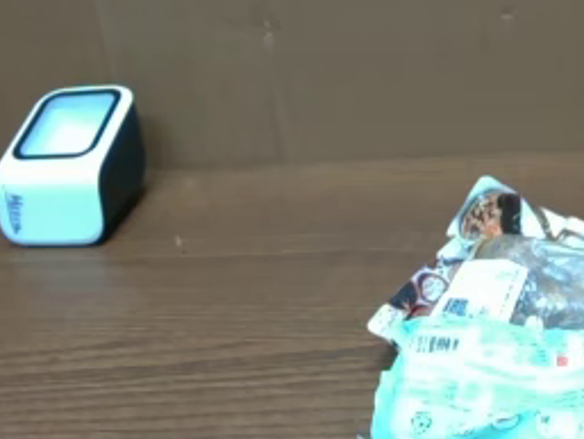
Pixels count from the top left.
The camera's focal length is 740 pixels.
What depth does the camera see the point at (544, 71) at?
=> 572 millimeters
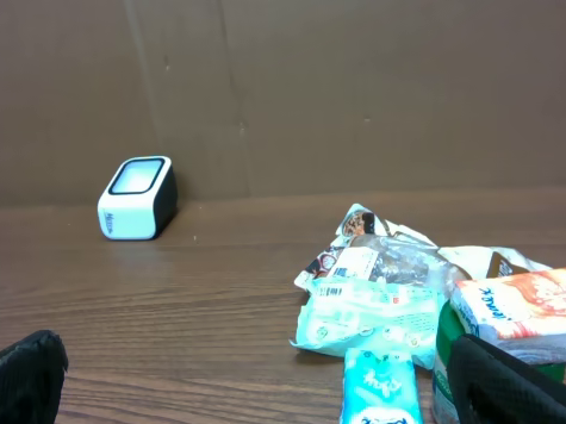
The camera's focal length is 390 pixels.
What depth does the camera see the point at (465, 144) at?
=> 570 millimeters
